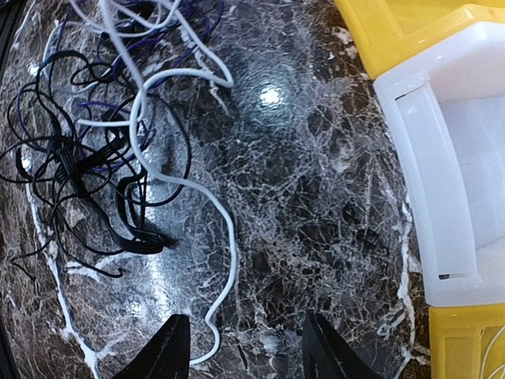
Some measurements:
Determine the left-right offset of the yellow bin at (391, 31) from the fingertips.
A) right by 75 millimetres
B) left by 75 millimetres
A
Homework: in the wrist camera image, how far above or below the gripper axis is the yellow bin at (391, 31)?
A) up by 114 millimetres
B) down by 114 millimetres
A
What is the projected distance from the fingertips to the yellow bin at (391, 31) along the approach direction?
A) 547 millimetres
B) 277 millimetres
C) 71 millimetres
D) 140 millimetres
C
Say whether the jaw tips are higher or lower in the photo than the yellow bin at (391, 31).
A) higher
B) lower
B
